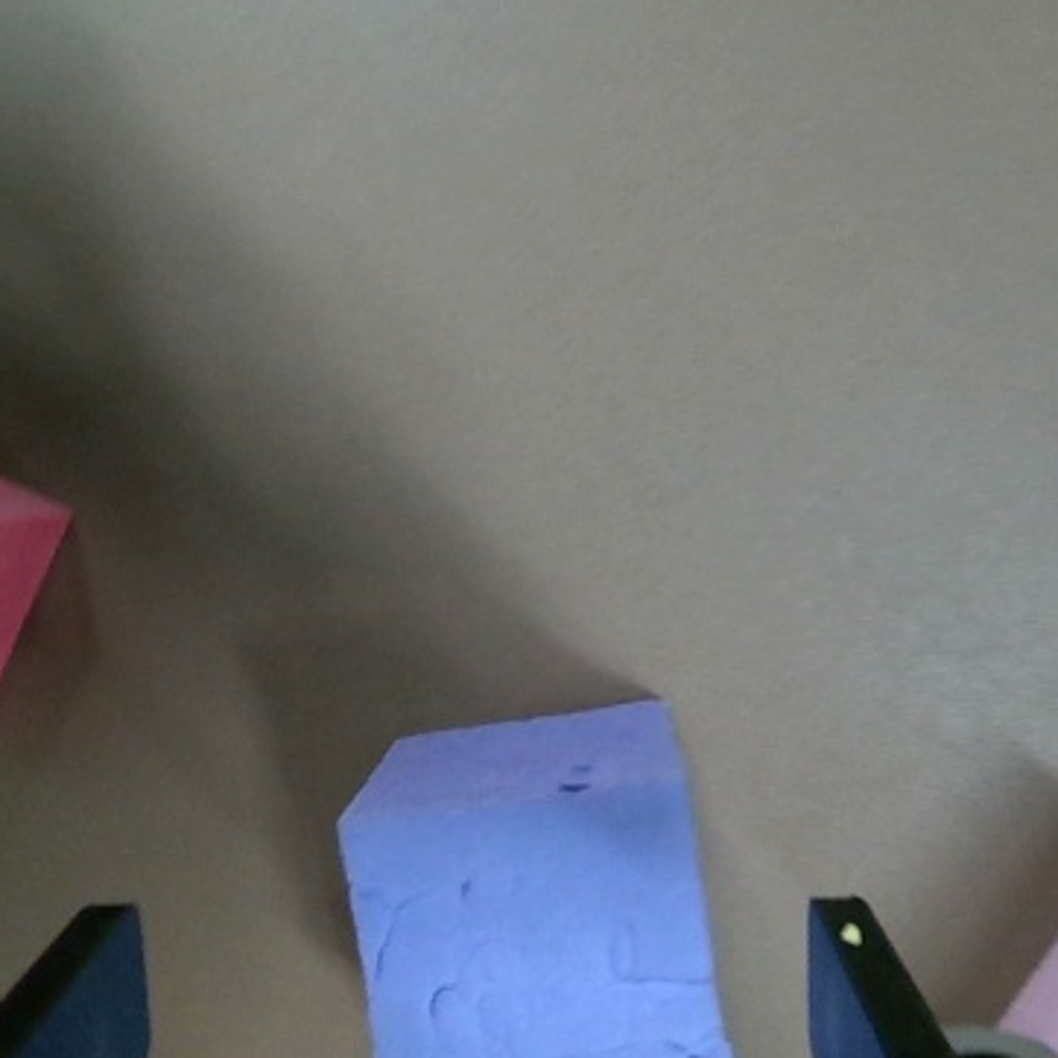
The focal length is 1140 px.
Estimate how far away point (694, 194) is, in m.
0.24
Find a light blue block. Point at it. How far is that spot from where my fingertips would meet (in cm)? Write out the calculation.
Where the fingertips would meet: pixel (479, 919), depth: about 16.4 cm
Light blue block: pixel (524, 869), depth: about 18.4 cm
Forward = object depth - fingertip depth = 18.4 - 16.4 = 2.0 cm
Right of the fingertips: about 0.6 cm
Down from the fingertips: about -0.1 cm
Distance = sqrt(forward^2 + right^2 + down^2) = sqrt(2.0^2 + 0.6^2 + (-0.1)^2) = 2.1 cm
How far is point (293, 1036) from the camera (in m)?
0.25
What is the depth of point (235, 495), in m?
0.24
